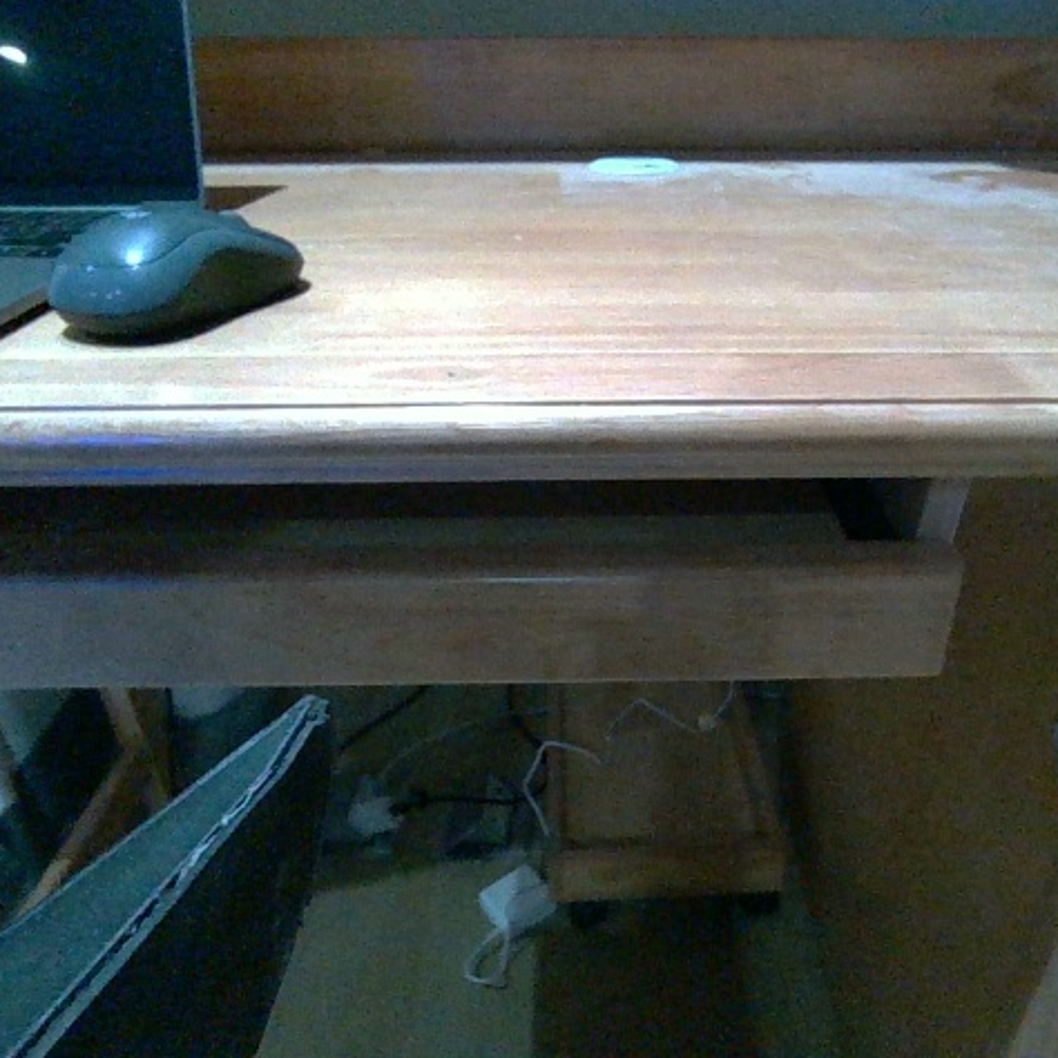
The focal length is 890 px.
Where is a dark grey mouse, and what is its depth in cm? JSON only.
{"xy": [172, 266], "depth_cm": 31.2}
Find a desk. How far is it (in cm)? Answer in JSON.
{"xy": [639, 617], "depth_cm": 30.9}
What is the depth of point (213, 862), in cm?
7.5
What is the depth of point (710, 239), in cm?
46.4
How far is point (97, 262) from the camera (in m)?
0.309
